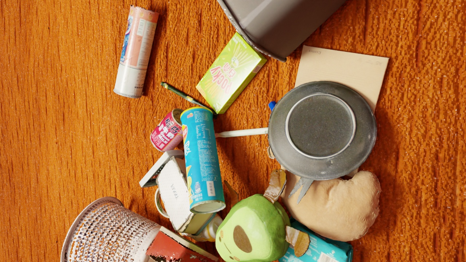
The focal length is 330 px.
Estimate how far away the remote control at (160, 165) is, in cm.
81.8
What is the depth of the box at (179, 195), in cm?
73.5
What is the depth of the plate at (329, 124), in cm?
55.7
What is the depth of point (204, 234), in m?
0.73
